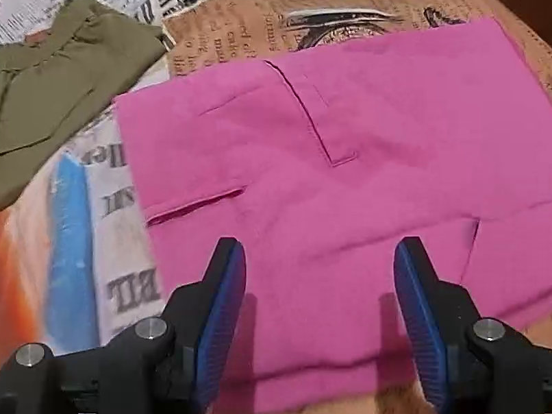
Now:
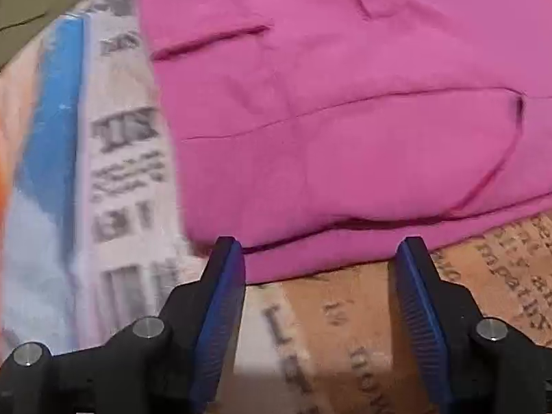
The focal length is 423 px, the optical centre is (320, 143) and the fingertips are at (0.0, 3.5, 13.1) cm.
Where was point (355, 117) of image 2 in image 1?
[323, 273]
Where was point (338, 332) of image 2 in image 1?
out of view
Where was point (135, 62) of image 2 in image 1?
[135, 220]
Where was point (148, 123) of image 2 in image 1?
[152, 284]
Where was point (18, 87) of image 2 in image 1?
[33, 225]
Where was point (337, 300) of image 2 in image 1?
out of view
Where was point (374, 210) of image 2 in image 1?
[344, 357]
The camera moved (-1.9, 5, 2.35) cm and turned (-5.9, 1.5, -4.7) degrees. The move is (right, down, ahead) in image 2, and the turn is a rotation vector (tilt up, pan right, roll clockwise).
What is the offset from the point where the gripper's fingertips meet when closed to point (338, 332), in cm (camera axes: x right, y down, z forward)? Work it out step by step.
Match in image 1: out of view, so can't triangulate
Estimated depth: about 11.4 cm
Right of the camera: about 0.5 cm
Down from the camera: about 5.5 cm
Offset = (right, down, depth) - fingertips = (0.5, 5.5, 11.4) - (0.0, 3.5, 13.1) = (0.5, 2.0, -1.7) cm
Between the fingers? maybe
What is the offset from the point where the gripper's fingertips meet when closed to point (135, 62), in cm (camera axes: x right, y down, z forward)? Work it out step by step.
Match in image 1: (135, 220)
Lens distortion: too large to triangulate
Estimated depth: about 18.5 cm
Right of the camera: about -8.8 cm
Down from the camera: about -3.9 cm
Offset = (right, down, depth) - fingertips = (-8.8, -3.9, 18.5) - (0.0, 3.5, 13.1) = (-8.8, -7.4, 5.4) cm
Between the fingers? no
